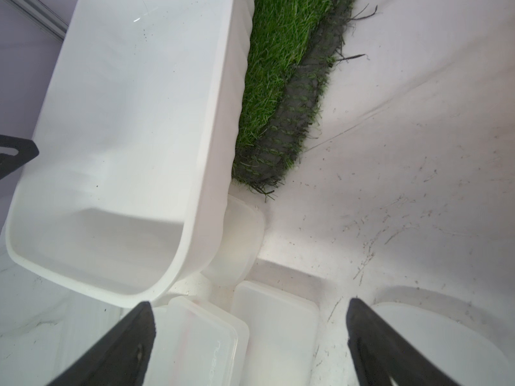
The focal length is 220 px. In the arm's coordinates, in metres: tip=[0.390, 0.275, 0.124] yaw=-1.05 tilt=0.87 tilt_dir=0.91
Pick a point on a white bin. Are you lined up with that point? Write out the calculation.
White bin: pixel (114, 227)
Spot straight below the gripper: (297, 289)
Gap right in the picture ≈ -0.213 m
Gap up in the picture ≈ 0.058 m
Picture right, in the arm's axes = (cos(yaw), sin(yaw)) = (cos(-1.05), sin(-1.05)) = (0.498, -0.867)
Picture up, in the arm's axes = (-sin(yaw), cos(yaw)) = (0.867, 0.498)
Move = gap right * picture right + gap up * picture up = -0.213 * (0.498, -0.867) + 0.058 * (0.867, 0.498) = (-0.056, 0.214) m
New position = tip + move = (0.390, 0.275) + (-0.056, 0.214) = (0.334, 0.489) m
Distance to move = sqrt((-0.056)^2 + 0.214^2) = 0.221 m
Lined up (within 0.02 m)? 0.221 >= 0.02, so no
